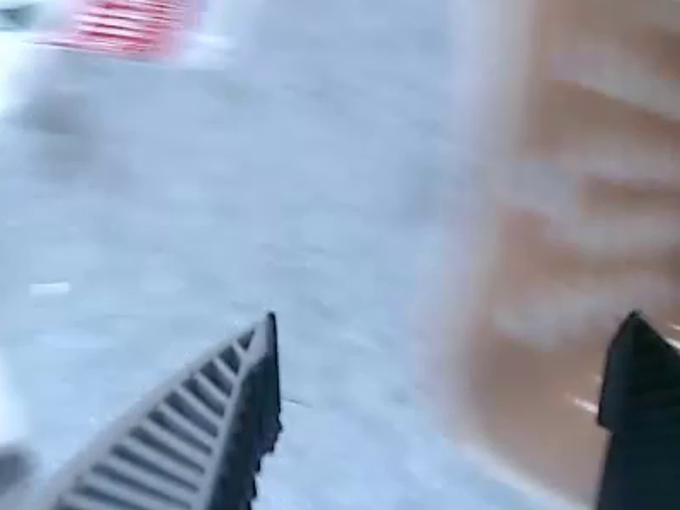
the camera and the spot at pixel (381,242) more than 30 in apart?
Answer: No.
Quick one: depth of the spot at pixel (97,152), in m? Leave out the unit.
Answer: 0.339
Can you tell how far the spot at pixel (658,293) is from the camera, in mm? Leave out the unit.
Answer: 238
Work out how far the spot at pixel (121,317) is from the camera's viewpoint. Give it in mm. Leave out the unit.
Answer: 336
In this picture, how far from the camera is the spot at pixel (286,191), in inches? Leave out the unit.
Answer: 11.5
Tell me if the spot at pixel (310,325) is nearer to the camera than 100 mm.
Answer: No.
